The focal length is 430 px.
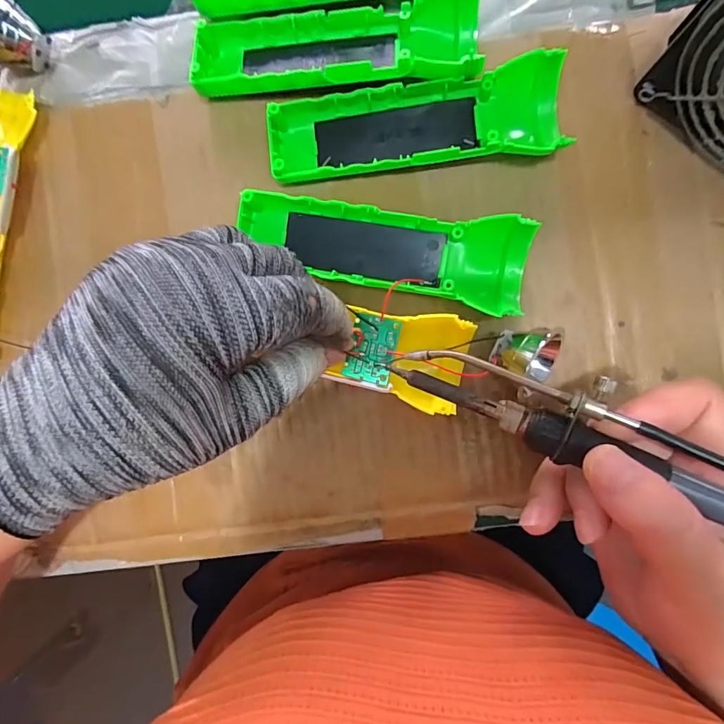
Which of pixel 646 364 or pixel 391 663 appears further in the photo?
pixel 646 364

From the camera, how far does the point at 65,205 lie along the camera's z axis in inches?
10.35

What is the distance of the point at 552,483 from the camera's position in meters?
0.196

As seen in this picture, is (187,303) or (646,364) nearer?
(187,303)

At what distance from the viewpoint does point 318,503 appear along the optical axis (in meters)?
0.258

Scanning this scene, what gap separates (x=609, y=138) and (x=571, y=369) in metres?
0.136

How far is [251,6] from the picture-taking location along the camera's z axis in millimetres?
255

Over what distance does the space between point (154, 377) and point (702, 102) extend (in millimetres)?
291

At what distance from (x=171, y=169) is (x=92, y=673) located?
0.577 m

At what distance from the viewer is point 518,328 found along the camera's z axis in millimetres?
250

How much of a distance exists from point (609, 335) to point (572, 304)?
2.9 cm

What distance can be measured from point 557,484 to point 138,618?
2.064ft

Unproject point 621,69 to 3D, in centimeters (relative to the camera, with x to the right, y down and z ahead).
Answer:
(15.1, -17.0, 25.2)

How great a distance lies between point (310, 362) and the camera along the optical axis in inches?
7.61

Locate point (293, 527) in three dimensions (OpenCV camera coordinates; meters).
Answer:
(-0.041, 0.100, 0.261)

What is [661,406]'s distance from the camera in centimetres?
17.6

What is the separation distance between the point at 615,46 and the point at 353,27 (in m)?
0.153

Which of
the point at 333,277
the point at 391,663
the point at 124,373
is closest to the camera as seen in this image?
the point at 124,373

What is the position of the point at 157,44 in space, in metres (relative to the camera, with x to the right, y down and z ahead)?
(-0.127, -0.197, 0.269)

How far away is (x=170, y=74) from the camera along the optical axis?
0.875 feet

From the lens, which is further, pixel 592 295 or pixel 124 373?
pixel 592 295

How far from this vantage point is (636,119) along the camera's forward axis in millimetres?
251

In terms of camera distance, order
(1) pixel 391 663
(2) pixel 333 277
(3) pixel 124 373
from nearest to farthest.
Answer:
(3) pixel 124 373
(1) pixel 391 663
(2) pixel 333 277
